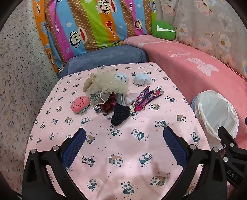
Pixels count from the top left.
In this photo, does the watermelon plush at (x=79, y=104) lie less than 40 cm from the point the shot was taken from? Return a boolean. True
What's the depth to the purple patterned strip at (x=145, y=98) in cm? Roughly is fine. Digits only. 31
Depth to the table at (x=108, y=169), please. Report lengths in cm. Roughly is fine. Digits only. 18
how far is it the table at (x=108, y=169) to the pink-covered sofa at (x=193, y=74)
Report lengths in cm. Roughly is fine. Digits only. 59
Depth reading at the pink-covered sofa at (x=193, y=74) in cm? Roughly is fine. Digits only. 42
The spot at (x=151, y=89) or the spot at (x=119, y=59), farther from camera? spot at (x=119, y=59)
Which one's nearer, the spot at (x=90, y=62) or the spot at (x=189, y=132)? spot at (x=189, y=132)
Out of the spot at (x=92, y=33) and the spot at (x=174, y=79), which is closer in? spot at (x=174, y=79)
